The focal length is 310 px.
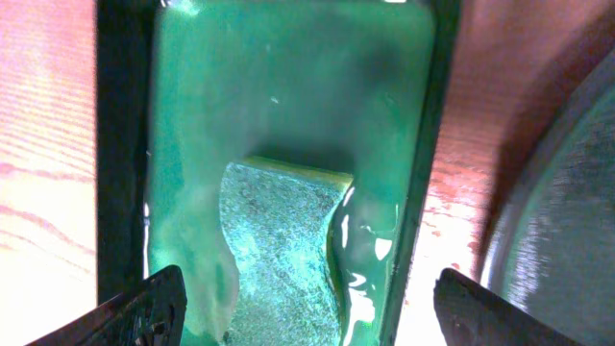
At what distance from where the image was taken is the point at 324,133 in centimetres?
18.1

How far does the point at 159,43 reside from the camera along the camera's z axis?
205 millimetres

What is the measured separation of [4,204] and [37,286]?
8.4cm

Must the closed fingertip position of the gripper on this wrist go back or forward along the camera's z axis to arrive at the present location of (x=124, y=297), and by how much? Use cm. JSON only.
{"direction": "back", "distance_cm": 2.5}

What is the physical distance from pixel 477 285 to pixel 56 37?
0.321 meters

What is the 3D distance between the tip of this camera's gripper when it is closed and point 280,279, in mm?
82

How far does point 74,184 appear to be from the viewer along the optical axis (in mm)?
257

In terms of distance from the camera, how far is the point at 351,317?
0.617 ft

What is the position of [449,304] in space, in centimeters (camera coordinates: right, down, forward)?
(3.9, 3.7, 8.7)

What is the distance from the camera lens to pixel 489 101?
15.4 cm

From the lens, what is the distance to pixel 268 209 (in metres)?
0.167

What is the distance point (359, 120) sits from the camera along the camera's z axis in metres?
0.173

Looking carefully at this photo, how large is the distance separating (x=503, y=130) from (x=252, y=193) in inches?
5.20

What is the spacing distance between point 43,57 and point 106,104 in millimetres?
124

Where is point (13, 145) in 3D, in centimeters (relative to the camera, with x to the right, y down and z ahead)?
(-26.4, -2.5, 27.5)

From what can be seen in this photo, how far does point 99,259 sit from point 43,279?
15.0 cm

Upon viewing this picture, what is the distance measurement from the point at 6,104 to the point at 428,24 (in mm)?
345

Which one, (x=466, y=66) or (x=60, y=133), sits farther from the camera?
(x=60, y=133)

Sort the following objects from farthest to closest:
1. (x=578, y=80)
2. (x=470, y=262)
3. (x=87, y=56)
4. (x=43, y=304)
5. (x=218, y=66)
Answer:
(x=43, y=304)
(x=87, y=56)
(x=218, y=66)
(x=470, y=262)
(x=578, y=80)

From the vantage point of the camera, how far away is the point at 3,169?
284 millimetres

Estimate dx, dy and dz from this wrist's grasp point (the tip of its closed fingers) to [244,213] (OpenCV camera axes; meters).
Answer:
(-0.035, -0.011, 0.077)

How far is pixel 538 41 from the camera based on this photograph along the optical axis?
145 mm

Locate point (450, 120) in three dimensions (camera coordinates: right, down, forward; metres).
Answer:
(0.073, -0.027, 0.161)

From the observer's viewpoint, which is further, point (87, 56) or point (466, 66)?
point (87, 56)

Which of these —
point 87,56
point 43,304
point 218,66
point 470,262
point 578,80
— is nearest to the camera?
point 578,80

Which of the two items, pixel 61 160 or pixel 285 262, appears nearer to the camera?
pixel 285 262

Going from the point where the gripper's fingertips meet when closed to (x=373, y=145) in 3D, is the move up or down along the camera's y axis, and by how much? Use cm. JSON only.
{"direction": "up", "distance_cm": 4.9}
